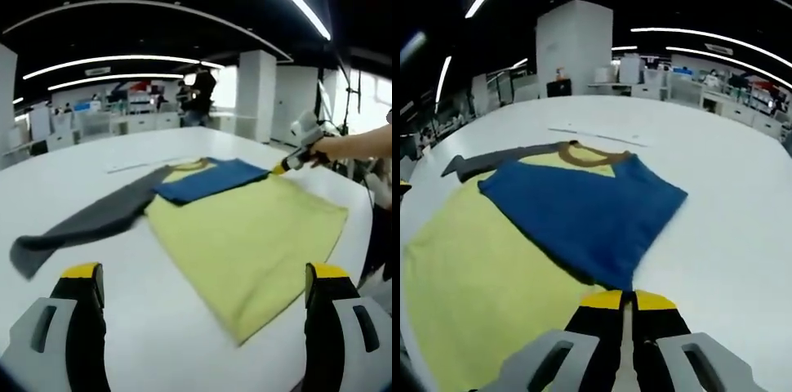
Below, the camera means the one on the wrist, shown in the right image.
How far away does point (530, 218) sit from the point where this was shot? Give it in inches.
approx. 7.2 in
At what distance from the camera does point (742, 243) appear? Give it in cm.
approx. 12.8 cm
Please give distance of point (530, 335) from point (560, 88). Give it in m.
approx. 2.934 m
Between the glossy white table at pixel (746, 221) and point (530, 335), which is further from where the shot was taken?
the glossy white table at pixel (746, 221)
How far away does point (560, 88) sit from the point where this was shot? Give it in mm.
approx. 2338 mm
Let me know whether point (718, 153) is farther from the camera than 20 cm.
yes
